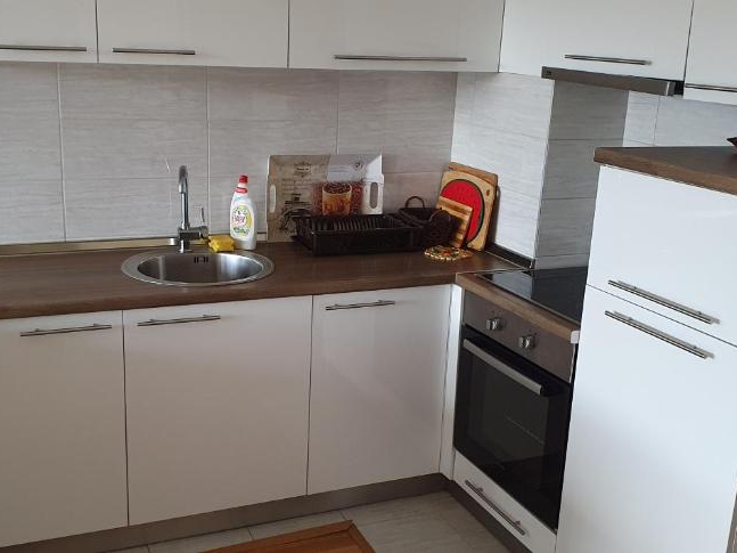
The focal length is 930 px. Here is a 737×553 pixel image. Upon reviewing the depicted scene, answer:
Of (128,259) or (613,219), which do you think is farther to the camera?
(128,259)

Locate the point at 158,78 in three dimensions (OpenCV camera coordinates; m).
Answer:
(-0.64, -0.61, 2.83)

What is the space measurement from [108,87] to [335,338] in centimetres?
102

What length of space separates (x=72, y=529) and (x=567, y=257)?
169cm

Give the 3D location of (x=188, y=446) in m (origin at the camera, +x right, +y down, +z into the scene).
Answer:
(-0.51, 0.48, 2.64)

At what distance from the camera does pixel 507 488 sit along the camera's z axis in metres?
2.70

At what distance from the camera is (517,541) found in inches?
108

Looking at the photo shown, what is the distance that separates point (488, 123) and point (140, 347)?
1365 mm

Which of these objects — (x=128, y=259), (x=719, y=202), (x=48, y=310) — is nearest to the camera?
(x=719, y=202)

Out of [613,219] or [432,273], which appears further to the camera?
[432,273]

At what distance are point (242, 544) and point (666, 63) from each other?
1686 mm

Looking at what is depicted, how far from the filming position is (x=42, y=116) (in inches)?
108

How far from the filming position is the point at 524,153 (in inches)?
115

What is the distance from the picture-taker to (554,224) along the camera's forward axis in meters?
2.91

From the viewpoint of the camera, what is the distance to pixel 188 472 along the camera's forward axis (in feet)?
8.75

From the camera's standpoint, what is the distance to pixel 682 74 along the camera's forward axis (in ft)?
7.27

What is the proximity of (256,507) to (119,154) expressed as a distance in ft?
3.82

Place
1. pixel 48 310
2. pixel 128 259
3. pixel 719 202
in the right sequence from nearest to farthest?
pixel 719 202 → pixel 48 310 → pixel 128 259

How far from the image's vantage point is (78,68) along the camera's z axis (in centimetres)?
274

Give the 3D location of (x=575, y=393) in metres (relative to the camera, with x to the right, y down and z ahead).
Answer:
(0.52, 0.29, 2.36)

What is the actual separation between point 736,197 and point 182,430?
157 cm

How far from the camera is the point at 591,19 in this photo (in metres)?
2.48

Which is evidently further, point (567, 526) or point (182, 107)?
point (182, 107)
